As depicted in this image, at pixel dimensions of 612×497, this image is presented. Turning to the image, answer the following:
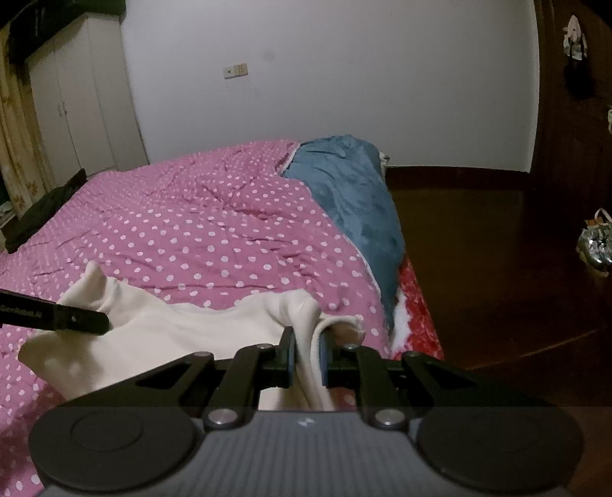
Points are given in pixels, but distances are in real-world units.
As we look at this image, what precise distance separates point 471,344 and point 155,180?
1.298m

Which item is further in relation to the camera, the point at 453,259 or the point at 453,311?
the point at 453,259

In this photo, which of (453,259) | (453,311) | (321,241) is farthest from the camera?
(453,259)

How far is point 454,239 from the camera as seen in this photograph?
4.757ft

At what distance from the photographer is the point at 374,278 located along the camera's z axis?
0.410m

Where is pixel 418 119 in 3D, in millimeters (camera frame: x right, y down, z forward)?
(831, -1072, 1791)

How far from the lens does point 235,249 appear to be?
1.236ft

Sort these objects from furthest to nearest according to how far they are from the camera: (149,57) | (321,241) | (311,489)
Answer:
(149,57) → (321,241) → (311,489)

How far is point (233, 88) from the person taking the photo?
1.691 meters

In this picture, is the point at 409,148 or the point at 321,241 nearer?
the point at 321,241

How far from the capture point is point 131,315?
0.200 m

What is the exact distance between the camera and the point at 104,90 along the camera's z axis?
132.8cm

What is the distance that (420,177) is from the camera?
2.062m

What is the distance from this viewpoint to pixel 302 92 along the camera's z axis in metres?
1.720

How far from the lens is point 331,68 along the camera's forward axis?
160.5 centimetres

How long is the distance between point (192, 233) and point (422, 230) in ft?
4.754

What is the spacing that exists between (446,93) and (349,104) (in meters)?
0.755

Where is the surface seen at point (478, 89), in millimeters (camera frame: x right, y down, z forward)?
(1312, -1336, 1559)

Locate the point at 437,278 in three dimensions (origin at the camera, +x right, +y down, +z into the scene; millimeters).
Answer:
(609, 65, 1220)

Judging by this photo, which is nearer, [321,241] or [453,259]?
[321,241]

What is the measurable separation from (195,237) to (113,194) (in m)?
0.717

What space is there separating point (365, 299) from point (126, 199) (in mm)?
812

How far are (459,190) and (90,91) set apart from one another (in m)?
2.821
